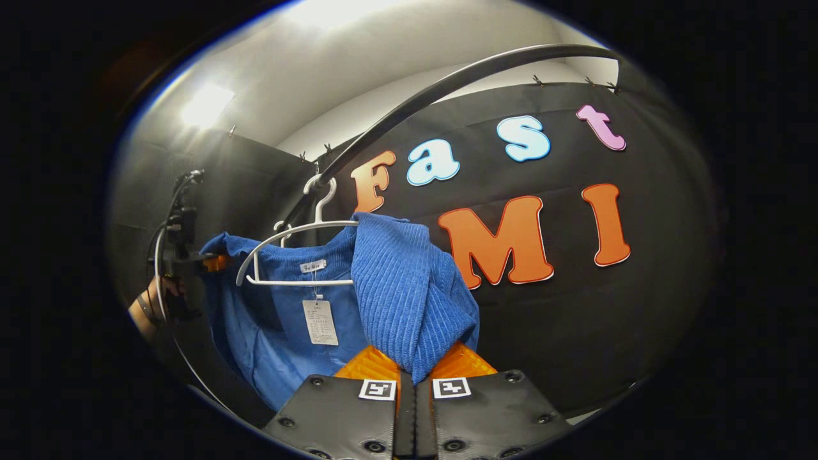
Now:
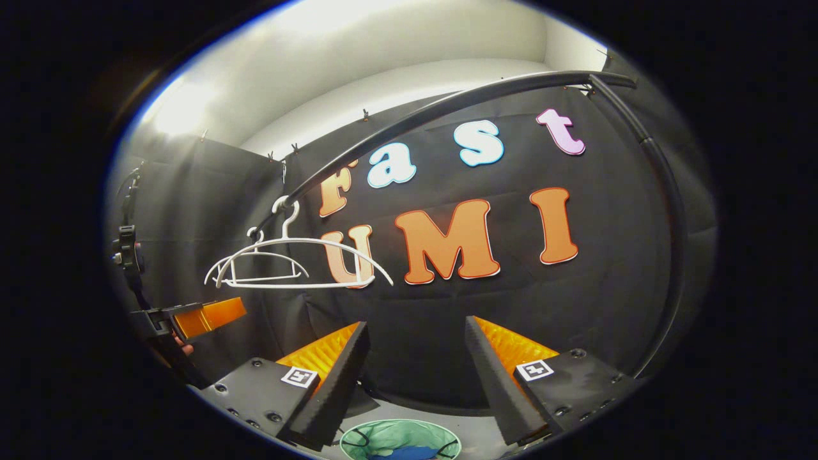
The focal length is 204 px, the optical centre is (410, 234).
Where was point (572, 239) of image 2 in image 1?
[624, 239]
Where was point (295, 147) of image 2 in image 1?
[328, 147]
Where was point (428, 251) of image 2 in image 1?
[475, 253]
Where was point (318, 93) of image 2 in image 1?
[349, 97]
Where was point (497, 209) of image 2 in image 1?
[549, 207]
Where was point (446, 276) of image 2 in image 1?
[494, 281]
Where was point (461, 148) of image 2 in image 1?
[506, 143]
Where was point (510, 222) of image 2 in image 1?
[563, 221]
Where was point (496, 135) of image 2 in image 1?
[540, 130]
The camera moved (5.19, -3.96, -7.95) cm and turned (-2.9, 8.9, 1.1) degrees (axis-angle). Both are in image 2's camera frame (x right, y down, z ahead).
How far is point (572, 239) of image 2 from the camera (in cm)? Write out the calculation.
Same point in image 1: (624, 239)
Lens distortion: too large to triangulate
Estimated depth ≈ 59.5 cm
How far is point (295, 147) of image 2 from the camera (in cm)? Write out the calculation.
Same point in image 1: (328, 147)
Lens distortion: too large to triangulate
Estimated depth ≈ 142.9 cm
